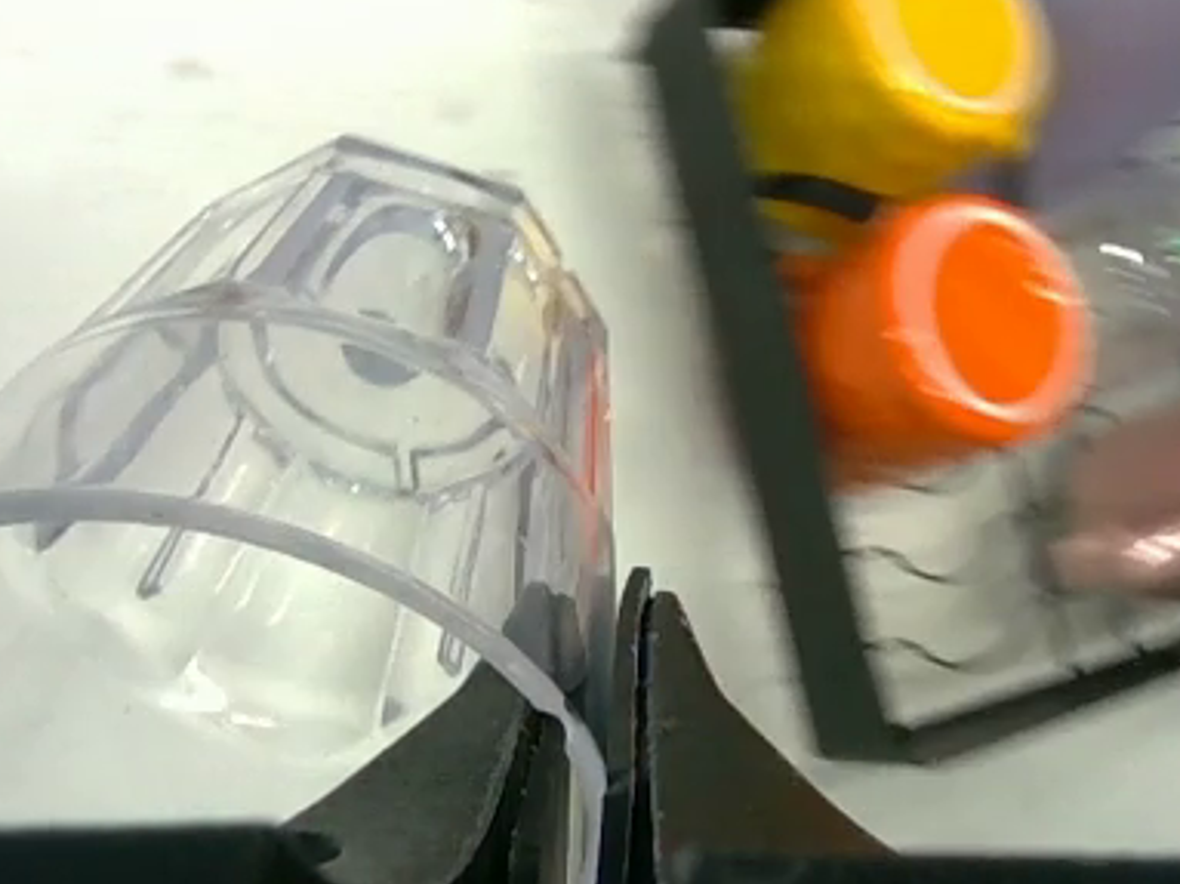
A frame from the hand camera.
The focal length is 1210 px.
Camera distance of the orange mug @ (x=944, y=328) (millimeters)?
approximately 366 mm

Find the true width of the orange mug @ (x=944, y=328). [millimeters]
approximately 92 mm

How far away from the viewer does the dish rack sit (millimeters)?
approximately 472 mm

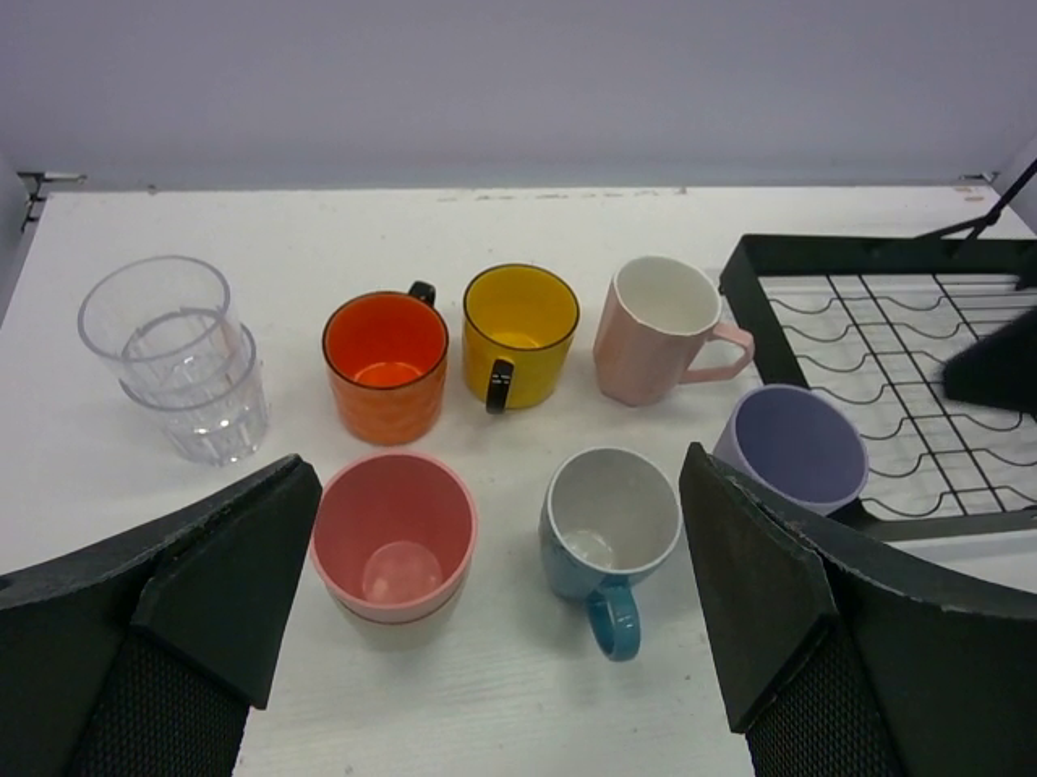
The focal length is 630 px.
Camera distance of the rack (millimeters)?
approximately 614 mm

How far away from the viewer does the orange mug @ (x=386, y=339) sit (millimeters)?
approximately 490 mm

